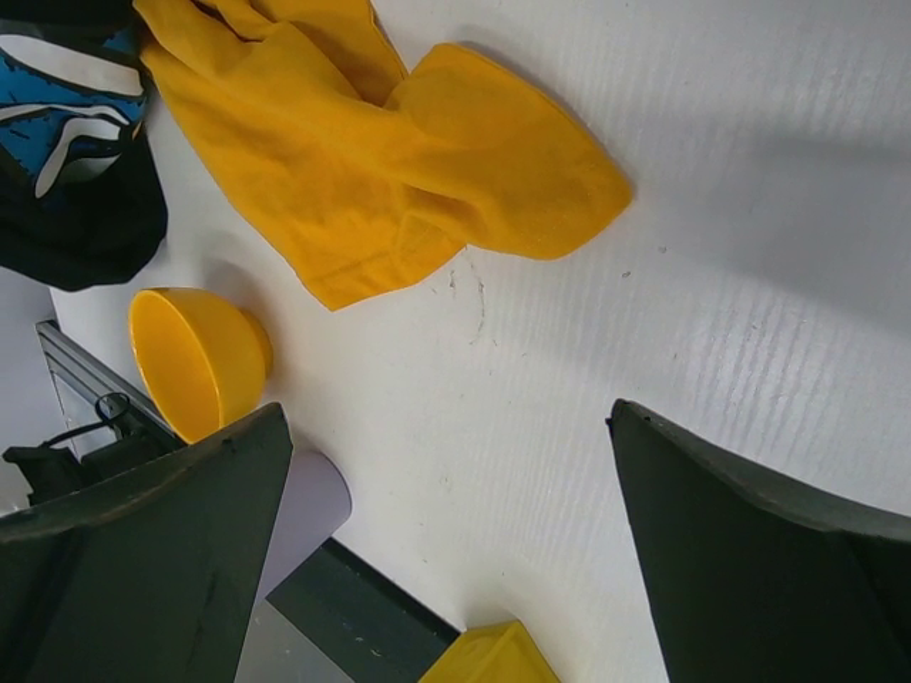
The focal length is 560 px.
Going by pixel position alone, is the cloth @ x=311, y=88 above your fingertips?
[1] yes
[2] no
[1] yes
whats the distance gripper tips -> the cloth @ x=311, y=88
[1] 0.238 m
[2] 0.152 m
[2] 0.152 m
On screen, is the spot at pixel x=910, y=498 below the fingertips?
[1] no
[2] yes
[2] yes
